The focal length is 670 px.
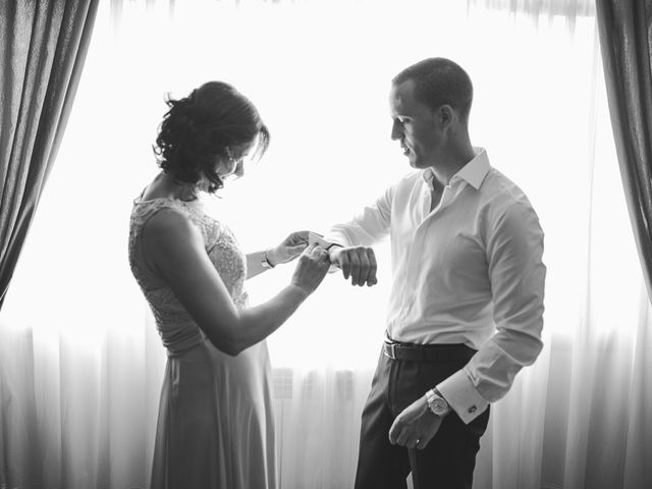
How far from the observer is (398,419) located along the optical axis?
170 centimetres

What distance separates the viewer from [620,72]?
8.95 feet

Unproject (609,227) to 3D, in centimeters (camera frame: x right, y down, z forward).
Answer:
(123, -7, 292)

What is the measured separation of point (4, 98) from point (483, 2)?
6.33 ft

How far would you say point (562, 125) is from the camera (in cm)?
281

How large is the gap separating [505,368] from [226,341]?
2.27ft

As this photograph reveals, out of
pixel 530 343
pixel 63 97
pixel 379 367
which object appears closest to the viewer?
pixel 530 343

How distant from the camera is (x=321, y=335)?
2.80m

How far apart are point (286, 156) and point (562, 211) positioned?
1.18 meters

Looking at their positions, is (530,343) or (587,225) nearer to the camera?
(530,343)

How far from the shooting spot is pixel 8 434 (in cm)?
280

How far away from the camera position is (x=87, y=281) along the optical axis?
9.07ft

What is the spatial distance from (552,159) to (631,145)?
0.31m

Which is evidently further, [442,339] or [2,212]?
[2,212]

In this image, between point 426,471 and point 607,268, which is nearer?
point 426,471

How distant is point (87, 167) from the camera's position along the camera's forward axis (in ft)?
8.98

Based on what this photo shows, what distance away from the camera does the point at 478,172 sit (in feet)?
6.08

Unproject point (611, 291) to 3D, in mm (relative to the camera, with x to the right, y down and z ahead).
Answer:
(1245, 206, 2938)

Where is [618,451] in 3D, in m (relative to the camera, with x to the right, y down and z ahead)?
(1.31, 0.93, 3.02)

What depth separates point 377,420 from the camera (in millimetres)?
1952

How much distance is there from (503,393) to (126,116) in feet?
5.97

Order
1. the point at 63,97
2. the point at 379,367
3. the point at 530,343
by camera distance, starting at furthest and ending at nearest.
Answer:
the point at 63,97 → the point at 379,367 → the point at 530,343

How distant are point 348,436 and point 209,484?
1.23 meters
